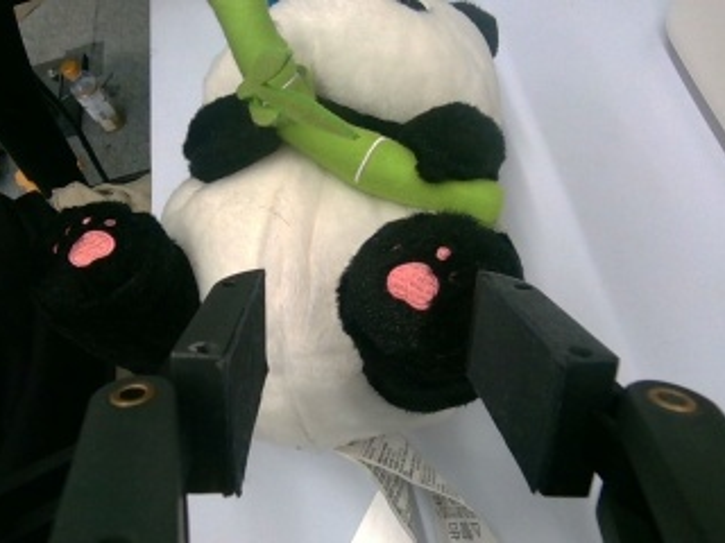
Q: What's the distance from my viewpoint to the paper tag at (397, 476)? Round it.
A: roughly 20 cm
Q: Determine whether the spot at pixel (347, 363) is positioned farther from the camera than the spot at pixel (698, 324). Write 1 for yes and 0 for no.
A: 0
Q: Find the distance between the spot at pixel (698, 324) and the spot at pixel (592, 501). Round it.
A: roughly 10 cm
